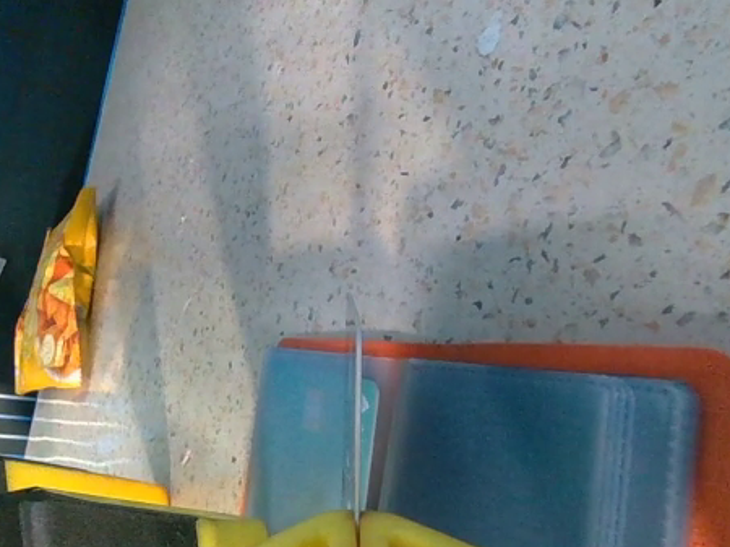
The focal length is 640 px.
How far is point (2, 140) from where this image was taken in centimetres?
54.5

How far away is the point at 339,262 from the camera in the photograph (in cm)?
18.8

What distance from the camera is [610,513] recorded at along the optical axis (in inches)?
3.74

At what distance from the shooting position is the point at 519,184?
0.137 m

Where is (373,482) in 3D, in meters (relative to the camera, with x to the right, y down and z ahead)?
(0.002, 0.047, 0.141)

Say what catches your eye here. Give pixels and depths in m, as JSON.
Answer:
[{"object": "snack bag", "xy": [54, 312], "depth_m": 0.399}]

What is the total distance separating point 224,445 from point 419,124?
0.427 feet

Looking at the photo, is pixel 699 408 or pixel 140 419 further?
pixel 140 419

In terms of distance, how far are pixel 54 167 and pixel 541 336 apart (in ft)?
1.821

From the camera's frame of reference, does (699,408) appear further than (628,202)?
No

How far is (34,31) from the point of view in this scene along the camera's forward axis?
1.817 feet

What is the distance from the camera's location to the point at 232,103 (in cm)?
28.8

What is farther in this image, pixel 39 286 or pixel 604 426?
pixel 39 286

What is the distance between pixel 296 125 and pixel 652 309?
0.509 feet

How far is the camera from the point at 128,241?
1.251 feet

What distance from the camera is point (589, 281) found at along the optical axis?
118 millimetres

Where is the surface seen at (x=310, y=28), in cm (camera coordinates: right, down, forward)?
(-2.0, -9.0, 23.8)

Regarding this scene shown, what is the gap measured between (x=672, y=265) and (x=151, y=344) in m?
0.259
